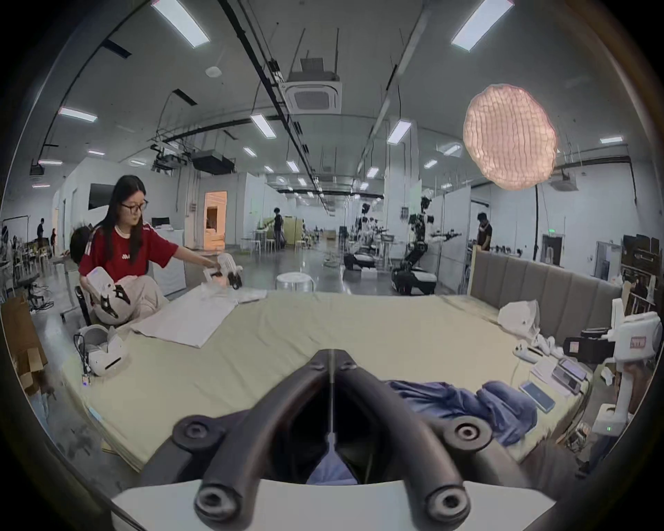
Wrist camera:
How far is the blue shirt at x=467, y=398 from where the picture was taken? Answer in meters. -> Around 0.33 m
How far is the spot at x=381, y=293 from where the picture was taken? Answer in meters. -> Around 2.90 m
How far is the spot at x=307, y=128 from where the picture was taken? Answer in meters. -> Around 6.24 m
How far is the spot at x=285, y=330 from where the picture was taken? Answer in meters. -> Around 0.74 m
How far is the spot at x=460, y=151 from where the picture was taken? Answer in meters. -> Around 5.94 m
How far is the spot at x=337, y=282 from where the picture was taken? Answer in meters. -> Around 3.54 m
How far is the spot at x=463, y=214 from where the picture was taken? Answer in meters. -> Around 2.63 m
